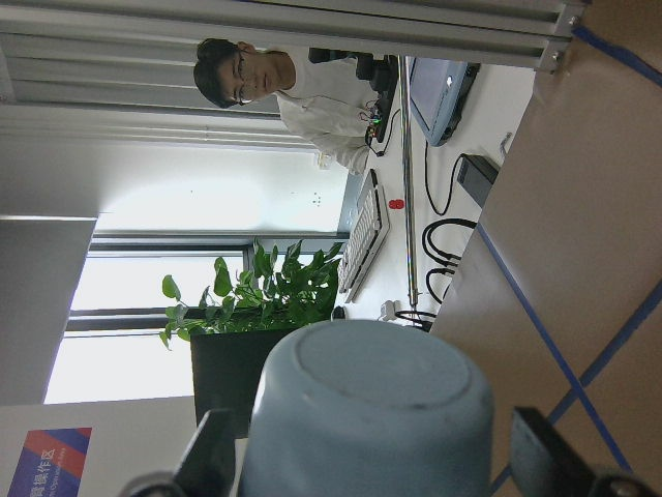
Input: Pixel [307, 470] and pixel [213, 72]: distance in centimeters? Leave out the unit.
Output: 145.7
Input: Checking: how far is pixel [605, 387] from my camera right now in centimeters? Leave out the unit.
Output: 40.7
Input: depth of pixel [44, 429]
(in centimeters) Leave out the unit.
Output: 239.6
